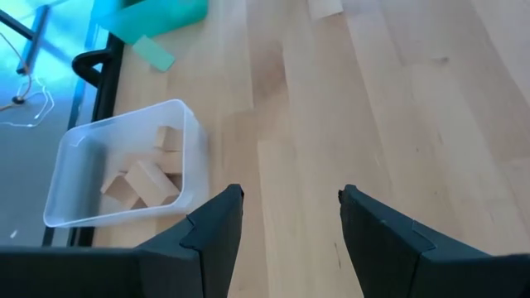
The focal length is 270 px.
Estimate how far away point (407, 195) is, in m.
0.26
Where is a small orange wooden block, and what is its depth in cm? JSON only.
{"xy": [117, 189], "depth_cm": 35.1}
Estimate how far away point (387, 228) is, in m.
0.07
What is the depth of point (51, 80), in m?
2.17
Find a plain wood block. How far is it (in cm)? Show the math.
Location: (147, 180)
Edges: (139, 194), (163, 173)
Size in pixels = √((163 − 139)² + (194 − 173)²) = 32 px
Actual size ≈ 3.7 cm
Depth = focal length × actual size ÷ size in pixels = 270 × 3.7 ÷ 32 = 31.2 cm
